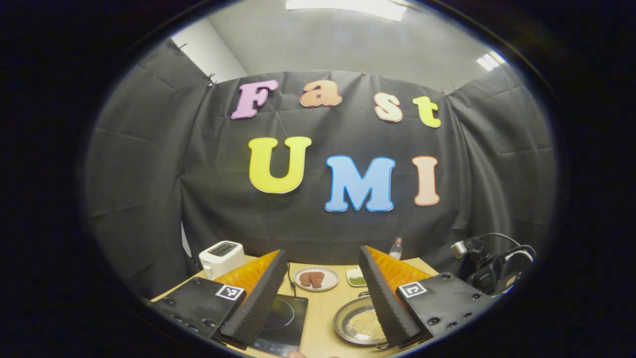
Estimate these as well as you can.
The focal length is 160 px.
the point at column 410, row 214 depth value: 30.4 in
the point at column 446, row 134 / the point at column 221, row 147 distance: 58.4 in
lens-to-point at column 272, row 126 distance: 32.6 in
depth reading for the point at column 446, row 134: 30.9 in
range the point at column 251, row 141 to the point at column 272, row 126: 6.1 in
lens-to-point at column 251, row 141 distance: 31.9 in
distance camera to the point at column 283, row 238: 32.0 in
